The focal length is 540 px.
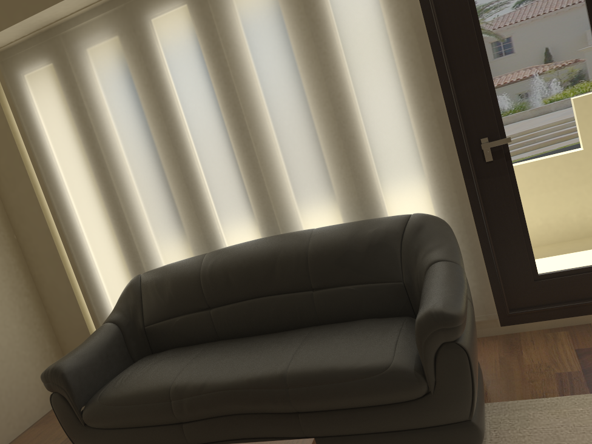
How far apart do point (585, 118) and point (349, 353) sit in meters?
1.72

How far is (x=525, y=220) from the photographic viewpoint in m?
2.99

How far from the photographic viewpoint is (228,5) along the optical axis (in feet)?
10.3

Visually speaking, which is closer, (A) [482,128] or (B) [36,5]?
(A) [482,128]

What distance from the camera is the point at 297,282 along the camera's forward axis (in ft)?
9.81

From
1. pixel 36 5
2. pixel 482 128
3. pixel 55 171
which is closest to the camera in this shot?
pixel 482 128

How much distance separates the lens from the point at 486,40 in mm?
2838

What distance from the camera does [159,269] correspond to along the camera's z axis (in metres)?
3.49

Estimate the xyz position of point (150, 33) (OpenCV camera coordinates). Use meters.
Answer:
(-0.91, -1.17, 3.34)

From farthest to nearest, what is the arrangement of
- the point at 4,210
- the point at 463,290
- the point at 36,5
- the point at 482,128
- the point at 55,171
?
the point at 4,210, the point at 55,171, the point at 36,5, the point at 482,128, the point at 463,290

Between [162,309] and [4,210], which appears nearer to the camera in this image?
[162,309]

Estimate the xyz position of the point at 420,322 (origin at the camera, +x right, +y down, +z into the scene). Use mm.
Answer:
(507, 409, 2194)

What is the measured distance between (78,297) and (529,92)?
343 cm

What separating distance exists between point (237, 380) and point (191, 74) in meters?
1.87

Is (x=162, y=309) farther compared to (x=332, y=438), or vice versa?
(x=162, y=309)

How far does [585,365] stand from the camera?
263 cm

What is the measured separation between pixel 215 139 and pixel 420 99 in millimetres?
1278

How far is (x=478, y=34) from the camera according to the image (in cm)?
282

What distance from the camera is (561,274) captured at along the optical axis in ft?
9.87

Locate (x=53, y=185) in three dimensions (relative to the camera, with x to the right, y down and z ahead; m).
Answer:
(-1.76, -0.26, 3.89)

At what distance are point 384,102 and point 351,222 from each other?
0.70 metres

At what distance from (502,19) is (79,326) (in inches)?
142

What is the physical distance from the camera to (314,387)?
2411mm
